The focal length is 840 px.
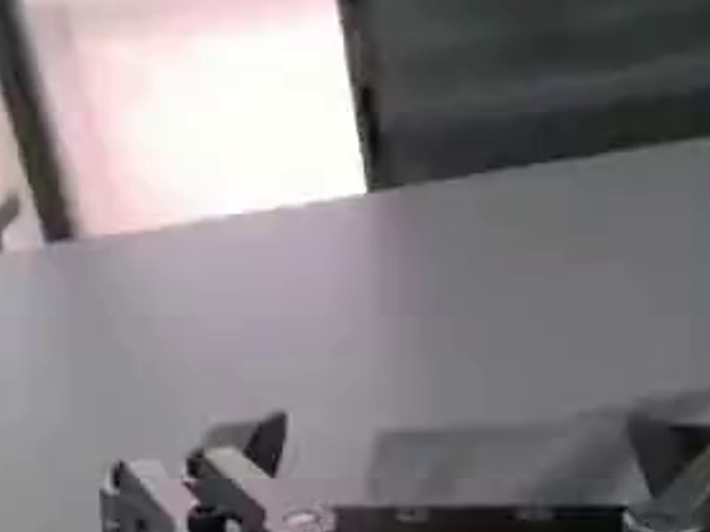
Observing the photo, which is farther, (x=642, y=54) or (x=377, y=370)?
(x=642, y=54)

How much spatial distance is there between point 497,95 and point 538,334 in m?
0.796

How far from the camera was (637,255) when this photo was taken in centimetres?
46.5

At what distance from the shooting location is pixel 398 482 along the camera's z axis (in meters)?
0.315

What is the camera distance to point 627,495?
0.286 metres

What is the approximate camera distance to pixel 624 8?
1467mm

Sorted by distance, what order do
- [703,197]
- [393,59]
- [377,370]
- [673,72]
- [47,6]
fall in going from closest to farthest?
[377,370] < [703,197] < [673,72] < [393,59] < [47,6]

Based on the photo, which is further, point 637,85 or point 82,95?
point 82,95

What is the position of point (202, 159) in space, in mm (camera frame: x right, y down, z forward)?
(-317, -226, 1778)

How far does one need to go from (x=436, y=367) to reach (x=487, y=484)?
9.1 cm

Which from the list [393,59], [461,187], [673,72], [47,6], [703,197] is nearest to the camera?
[703,197]

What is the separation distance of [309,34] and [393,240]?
3.980 ft

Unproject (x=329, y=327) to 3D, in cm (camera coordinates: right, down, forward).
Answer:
(-1.2, 3.2, 44.7)

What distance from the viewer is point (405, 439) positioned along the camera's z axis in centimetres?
33.9

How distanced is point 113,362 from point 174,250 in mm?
155

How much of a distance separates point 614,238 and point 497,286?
0.291ft

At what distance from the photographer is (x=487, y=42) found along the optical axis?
4.840 ft

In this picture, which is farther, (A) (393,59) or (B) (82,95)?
(B) (82,95)

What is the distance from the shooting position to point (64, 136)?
5.810 feet

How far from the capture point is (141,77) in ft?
5.636

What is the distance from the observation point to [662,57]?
1.205 meters

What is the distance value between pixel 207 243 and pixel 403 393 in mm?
268

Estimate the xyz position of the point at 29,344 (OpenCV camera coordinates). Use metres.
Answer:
(-0.184, 0.044, 0.493)
